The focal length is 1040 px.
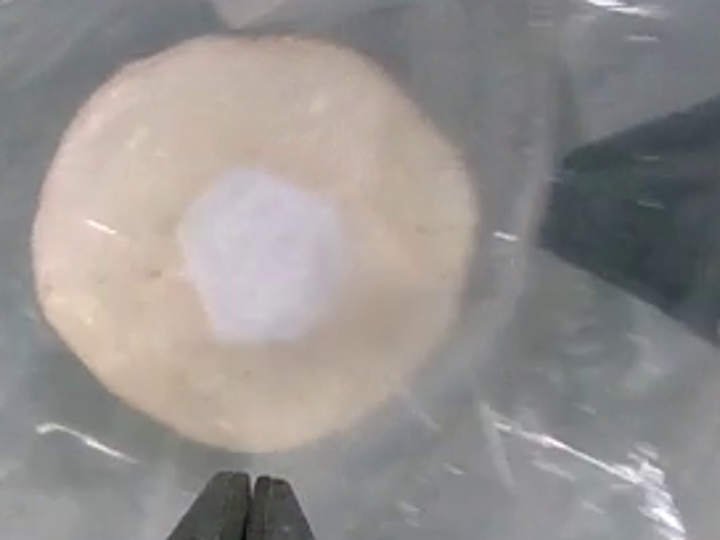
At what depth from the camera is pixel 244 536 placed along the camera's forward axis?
12.7 cm

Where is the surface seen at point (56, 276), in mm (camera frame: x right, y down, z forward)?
(-53, 1, 178)

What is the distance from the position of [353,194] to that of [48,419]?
0.266 feet

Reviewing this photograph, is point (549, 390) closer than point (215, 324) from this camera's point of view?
No

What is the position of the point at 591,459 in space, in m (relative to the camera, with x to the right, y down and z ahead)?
(0.055, 0.045, 0.248)

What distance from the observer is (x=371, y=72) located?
185 millimetres

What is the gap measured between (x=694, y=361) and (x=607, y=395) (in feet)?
0.08

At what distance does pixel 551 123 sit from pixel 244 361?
91 mm

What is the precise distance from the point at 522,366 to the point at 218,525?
0.13 metres

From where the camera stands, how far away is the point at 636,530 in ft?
0.84

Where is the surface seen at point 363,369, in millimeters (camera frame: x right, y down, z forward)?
(1, 19, 192)

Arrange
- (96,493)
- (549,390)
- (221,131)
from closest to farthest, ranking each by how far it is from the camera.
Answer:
(221,131), (96,493), (549,390)

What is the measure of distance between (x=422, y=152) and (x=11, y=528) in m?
0.12

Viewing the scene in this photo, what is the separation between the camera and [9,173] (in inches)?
7.86

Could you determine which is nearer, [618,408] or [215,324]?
[215,324]

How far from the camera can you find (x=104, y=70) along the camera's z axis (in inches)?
7.95

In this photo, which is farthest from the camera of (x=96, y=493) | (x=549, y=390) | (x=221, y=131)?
(x=549, y=390)

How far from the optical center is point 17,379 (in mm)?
206

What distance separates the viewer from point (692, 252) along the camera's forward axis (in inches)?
7.66

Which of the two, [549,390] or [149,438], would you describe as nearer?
[149,438]

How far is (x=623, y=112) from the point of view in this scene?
23.5cm

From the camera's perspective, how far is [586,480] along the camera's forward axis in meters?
0.25

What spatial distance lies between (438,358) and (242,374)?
0.06m
